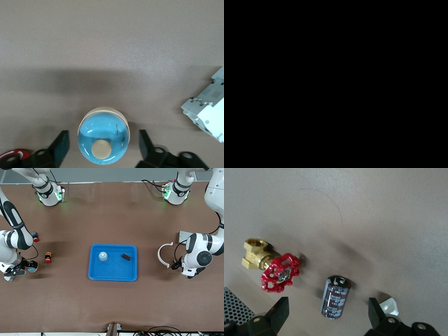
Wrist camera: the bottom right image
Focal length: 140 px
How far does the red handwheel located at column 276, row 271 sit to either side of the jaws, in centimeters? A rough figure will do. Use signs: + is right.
-5

